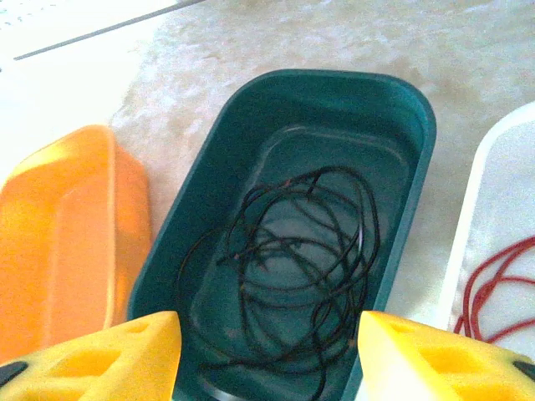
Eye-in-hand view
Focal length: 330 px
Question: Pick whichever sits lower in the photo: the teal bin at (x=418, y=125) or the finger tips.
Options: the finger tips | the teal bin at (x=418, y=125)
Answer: the finger tips

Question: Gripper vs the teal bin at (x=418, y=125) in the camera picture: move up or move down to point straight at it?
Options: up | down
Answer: up

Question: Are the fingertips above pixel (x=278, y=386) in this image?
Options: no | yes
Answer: yes

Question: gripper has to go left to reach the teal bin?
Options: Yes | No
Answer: No

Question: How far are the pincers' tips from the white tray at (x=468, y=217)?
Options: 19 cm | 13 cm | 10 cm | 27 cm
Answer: 13 cm

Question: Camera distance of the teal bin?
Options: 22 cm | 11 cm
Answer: 22 cm

